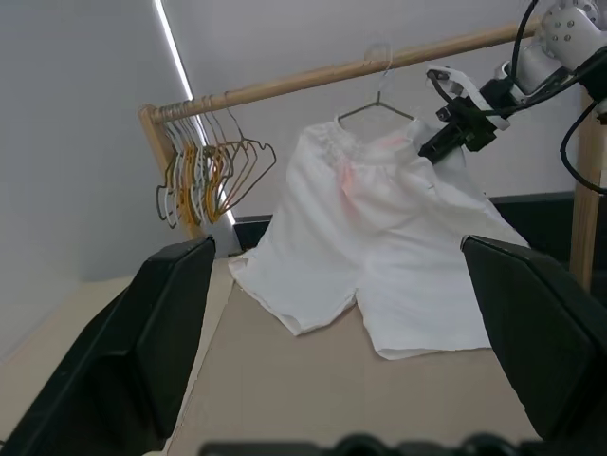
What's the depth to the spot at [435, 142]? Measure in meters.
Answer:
0.491
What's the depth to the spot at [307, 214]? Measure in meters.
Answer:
0.611
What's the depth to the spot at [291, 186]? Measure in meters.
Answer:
0.630
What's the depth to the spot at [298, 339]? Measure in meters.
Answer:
0.514
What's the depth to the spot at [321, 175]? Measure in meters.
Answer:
0.607
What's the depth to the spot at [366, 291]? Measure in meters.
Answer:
0.554
